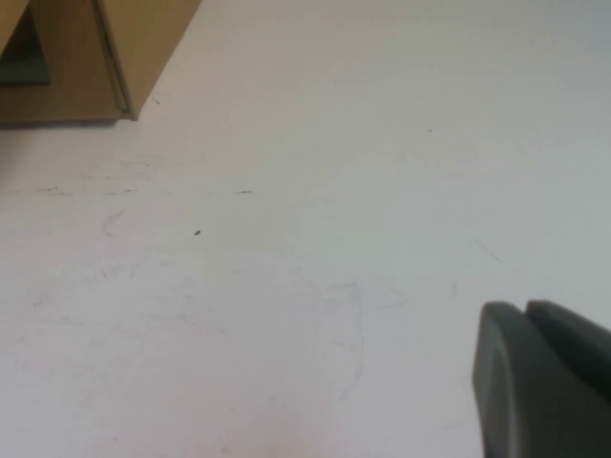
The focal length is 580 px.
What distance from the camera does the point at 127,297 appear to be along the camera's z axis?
306 mm

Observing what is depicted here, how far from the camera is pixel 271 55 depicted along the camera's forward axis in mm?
523

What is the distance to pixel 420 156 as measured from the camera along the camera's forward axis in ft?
1.275

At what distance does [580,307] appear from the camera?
28.3 centimetres

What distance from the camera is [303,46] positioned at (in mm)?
534

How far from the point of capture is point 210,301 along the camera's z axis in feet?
0.982

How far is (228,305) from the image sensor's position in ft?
0.974

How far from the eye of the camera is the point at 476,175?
0.369 m

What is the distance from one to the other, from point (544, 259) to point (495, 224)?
3.5 cm

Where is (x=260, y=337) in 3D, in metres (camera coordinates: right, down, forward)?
(-0.018, 0.050, 0.280)

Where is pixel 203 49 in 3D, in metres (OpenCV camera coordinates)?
(-0.088, -0.175, 0.542)

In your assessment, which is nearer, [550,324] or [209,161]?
[550,324]

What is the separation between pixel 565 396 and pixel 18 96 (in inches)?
17.81

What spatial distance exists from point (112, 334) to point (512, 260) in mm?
210

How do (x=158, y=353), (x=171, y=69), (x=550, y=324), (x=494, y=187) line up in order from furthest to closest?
1. (x=171, y=69)
2. (x=494, y=187)
3. (x=158, y=353)
4. (x=550, y=324)

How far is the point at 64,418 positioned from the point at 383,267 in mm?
170

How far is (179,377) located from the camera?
0.265 m

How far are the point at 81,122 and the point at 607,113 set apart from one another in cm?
39.0

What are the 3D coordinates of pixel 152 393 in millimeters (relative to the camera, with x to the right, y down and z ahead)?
(-65, 71, 260)

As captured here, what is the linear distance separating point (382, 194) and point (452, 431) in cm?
16.2

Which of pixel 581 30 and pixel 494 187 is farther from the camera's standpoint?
pixel 581 30

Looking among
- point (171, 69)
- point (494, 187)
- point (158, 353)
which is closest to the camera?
point (158, 353)

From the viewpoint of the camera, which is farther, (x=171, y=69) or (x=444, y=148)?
(x=171, y=69)
